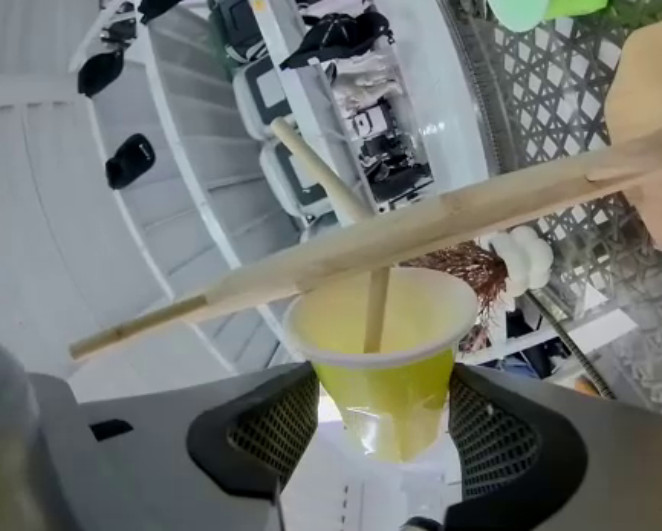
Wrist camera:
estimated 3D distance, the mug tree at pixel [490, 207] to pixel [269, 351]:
148.0 centimetres.
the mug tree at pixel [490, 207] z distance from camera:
6.8 centimetres.
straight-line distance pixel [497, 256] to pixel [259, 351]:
131.3 centimetres.
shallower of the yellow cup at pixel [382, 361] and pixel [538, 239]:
The yellow cup at pixel [382, 361].
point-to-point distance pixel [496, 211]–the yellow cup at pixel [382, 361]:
6.5 centimetres.
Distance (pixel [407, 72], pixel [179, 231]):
124.2 centimetres.
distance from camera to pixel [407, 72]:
73.3 centimetres.
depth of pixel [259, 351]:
130.2 centimetres.
